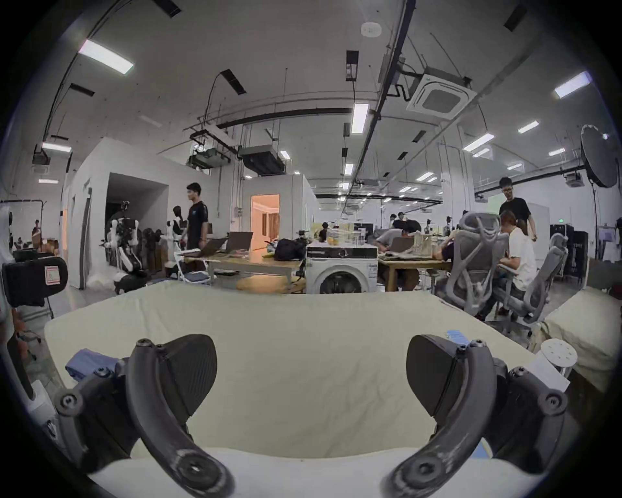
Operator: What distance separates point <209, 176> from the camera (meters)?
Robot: 5.543 m
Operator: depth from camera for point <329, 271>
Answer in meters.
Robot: 1.471 m
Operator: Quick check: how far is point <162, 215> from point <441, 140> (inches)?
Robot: 374.6 in
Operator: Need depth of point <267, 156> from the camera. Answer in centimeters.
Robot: 500.1 cm
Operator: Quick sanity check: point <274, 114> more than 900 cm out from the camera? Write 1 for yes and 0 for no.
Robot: 0
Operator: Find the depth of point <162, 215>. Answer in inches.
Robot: 155.8 in
